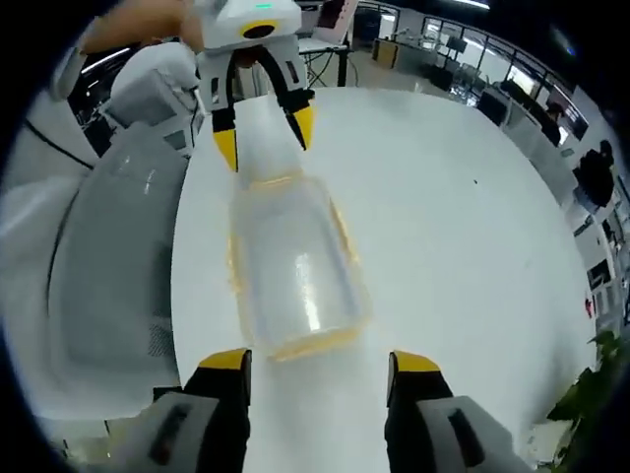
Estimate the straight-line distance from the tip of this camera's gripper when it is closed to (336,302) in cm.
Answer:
10.9

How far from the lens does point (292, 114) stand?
17.1 cm

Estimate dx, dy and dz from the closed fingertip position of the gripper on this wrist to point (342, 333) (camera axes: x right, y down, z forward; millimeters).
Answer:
(18, 35, 92)

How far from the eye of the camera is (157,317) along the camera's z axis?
0.724 ft

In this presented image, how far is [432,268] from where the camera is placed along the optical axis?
0.827 ft

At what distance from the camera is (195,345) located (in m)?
0.21

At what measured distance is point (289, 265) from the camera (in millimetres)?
256

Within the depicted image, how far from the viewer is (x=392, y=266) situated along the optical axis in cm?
25.4

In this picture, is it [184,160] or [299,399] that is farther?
[184,160]

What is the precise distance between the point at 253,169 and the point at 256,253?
166mm

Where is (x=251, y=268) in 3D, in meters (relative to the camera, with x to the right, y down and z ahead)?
(-0.082, 0.020, 0.254)

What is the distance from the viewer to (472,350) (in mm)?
199

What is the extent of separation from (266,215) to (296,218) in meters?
0.04

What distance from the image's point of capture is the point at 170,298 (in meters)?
0.26

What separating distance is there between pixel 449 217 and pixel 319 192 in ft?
0.72

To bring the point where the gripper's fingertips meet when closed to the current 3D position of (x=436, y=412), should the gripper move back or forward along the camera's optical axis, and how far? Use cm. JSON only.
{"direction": "back", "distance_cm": 8.4}

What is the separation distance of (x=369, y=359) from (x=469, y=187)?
376 millimetres

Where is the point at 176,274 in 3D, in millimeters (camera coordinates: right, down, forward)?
(-201, 31, 249)

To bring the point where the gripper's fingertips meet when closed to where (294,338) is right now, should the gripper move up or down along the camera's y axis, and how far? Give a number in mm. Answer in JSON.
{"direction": "down", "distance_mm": 40}

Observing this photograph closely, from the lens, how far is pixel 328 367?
20.4 centimetres

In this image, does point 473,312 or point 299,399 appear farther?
point 473,312

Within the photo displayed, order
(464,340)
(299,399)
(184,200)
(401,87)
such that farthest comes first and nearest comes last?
1. (401,87)
2. (184,200)
3. (464,340)
4. (299,399)

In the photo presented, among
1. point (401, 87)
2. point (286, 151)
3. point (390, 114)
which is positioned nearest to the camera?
point (286, 151)

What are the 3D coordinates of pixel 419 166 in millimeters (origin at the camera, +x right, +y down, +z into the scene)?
(202, -169, 342)

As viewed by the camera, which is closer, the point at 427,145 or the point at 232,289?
the point at 232,289

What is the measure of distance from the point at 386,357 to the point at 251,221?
0.25 m

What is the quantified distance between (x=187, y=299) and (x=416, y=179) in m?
0.41
